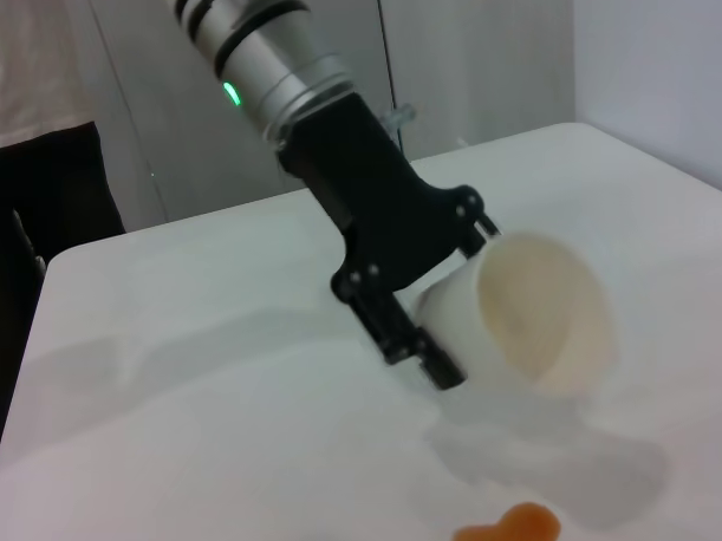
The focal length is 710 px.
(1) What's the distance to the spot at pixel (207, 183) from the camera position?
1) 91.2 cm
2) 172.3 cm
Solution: 2
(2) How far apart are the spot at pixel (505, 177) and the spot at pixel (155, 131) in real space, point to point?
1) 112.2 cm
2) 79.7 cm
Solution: 1
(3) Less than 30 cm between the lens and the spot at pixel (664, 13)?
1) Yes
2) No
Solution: 2
